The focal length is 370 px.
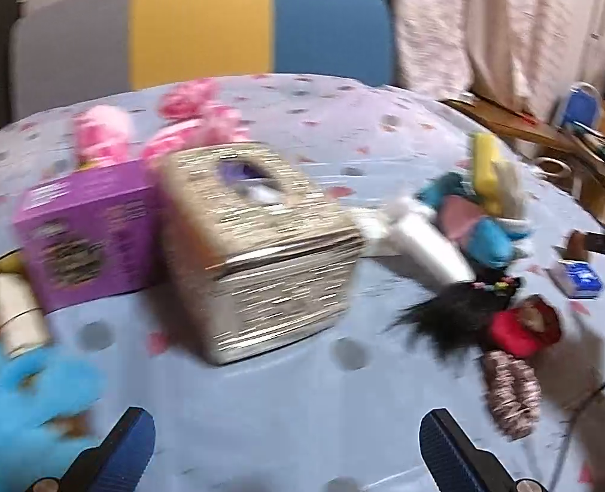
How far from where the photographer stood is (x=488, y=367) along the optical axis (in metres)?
0.281

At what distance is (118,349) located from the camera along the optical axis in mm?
260

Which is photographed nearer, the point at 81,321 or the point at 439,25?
the point at 81,321

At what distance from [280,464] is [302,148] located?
497 mm

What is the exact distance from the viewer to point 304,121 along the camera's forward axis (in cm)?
67.0

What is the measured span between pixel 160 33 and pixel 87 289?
836mm

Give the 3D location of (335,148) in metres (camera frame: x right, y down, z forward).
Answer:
(0.055, -0.163, 0.599)

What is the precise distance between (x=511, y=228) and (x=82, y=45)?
1.062 meters

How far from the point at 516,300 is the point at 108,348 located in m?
0.418

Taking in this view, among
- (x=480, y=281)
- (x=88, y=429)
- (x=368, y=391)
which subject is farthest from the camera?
(x=480, y=281)

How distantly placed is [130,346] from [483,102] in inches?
52.51

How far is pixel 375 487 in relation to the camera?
195mm

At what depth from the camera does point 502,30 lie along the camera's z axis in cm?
99.5

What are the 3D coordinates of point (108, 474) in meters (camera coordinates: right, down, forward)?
(-0.047, 0.053, 0.066)

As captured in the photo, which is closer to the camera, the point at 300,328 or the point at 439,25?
the point at 300,328

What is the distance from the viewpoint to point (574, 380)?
27.8 cm

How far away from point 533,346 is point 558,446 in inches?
3.80

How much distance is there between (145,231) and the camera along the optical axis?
284 millimetres

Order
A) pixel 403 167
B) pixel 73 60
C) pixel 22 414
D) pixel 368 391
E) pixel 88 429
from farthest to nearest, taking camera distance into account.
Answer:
pixel 73 60 → pixel 403 167 → pixel 368 391 → pixel 88 429 → pixel 22 414

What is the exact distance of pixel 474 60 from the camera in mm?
1116

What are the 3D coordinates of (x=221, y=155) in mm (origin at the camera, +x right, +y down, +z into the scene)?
(-68, -79, 304)

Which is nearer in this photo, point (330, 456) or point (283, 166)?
point (330, 456)

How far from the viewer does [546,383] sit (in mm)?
273
